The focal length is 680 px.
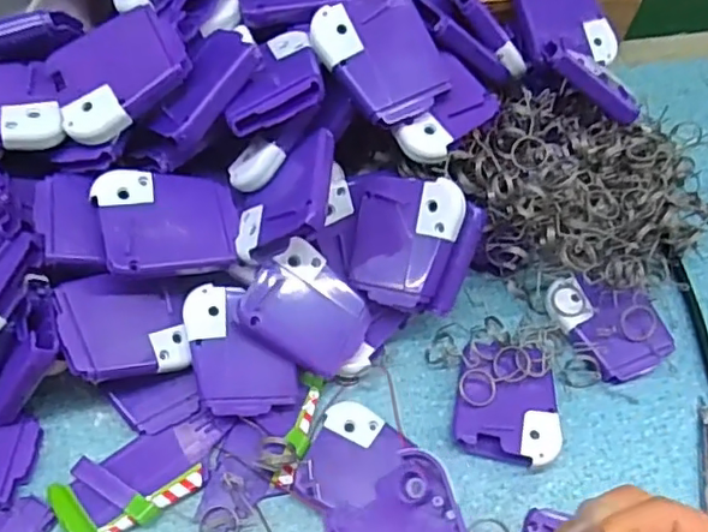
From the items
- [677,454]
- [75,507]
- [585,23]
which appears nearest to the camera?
[75,507]

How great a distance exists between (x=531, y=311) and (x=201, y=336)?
177 mm

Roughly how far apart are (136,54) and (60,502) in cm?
20.5

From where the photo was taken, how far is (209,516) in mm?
308

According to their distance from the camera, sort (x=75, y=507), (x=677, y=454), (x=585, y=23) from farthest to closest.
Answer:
(x=585, y=23) > (x=677, y=454) > (x=75, y=507)

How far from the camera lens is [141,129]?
1.040 ft

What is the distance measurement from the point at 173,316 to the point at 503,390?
0.17 metres

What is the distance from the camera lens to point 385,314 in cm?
34.9

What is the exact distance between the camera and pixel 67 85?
0.32m

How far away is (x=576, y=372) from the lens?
0.36 metres

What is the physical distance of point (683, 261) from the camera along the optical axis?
396 millimetres

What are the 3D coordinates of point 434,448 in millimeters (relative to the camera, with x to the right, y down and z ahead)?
(40, 91, 335)

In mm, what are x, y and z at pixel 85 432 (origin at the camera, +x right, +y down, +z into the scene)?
(-131, 82, 331)

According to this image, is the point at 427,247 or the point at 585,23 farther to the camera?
the point at 585,23

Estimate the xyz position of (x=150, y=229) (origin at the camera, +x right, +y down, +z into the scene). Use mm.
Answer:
(-92, -16, 315)

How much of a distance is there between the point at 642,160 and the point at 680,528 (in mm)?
211

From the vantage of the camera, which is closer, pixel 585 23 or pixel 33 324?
pixel 33 324

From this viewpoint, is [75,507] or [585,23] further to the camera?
[585,23]

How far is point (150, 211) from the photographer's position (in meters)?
0.32

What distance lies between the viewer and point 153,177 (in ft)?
1.07

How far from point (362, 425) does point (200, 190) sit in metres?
0.14

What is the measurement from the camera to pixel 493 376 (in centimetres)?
34.1

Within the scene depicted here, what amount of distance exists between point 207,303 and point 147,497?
93mm
